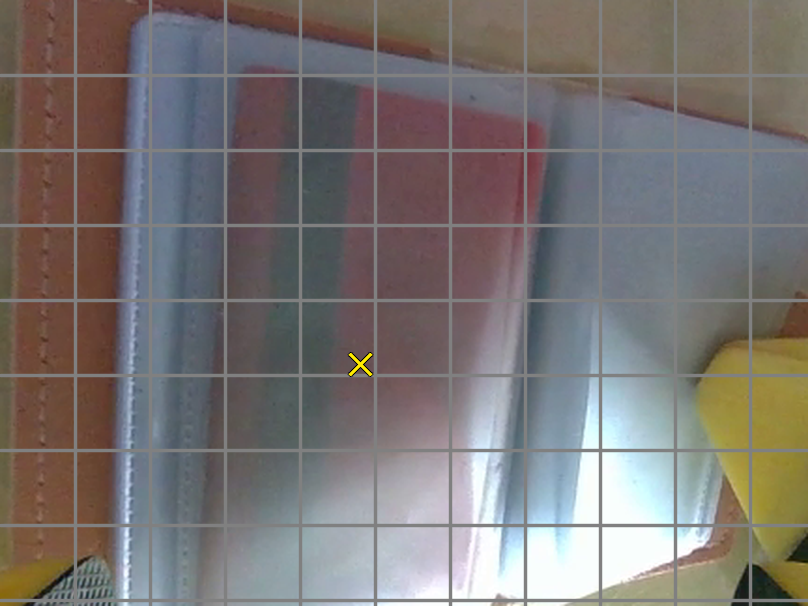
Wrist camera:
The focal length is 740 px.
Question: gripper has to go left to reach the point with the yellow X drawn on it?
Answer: Yes

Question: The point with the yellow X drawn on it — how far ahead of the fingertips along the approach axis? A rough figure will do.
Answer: 3 cm

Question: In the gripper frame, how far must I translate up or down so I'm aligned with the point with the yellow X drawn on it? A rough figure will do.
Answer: Up: 1 cm

